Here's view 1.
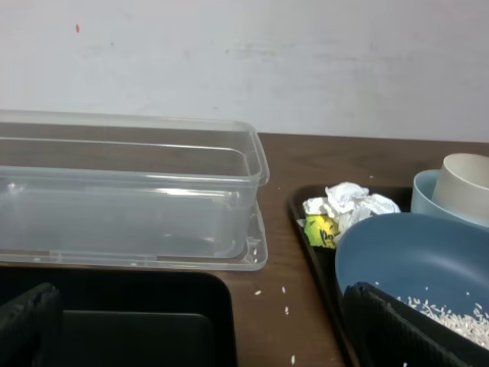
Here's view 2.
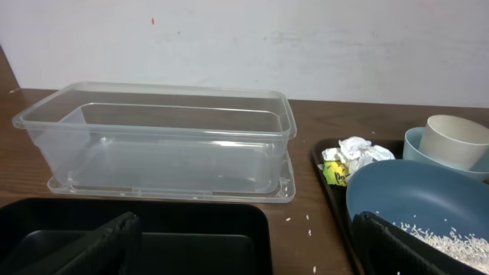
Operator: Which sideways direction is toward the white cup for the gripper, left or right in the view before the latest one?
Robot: right
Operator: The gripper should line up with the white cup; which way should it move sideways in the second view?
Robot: right
